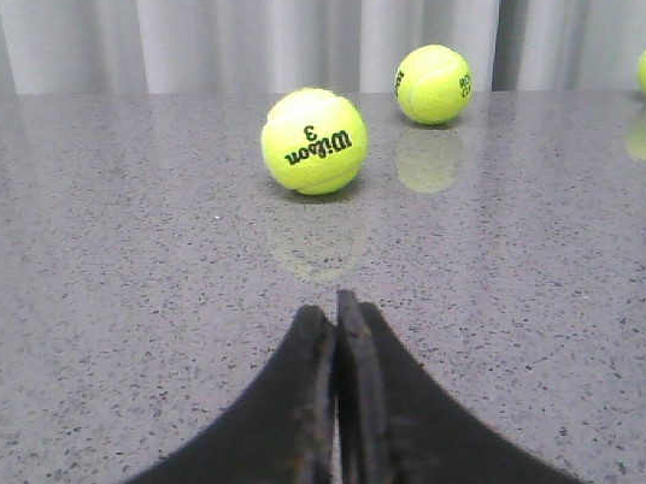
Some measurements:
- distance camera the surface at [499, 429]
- 8.2 inches.
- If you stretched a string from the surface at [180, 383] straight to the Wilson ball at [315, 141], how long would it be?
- 6.9 inches.
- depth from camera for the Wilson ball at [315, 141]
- 14.0 inches.
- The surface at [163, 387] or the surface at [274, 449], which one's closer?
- The surface at [274, 449].
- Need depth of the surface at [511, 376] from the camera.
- 9.1 inches.
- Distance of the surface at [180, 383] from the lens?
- 9.2 inches.
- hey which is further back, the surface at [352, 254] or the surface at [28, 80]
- The surface at [28, 80].
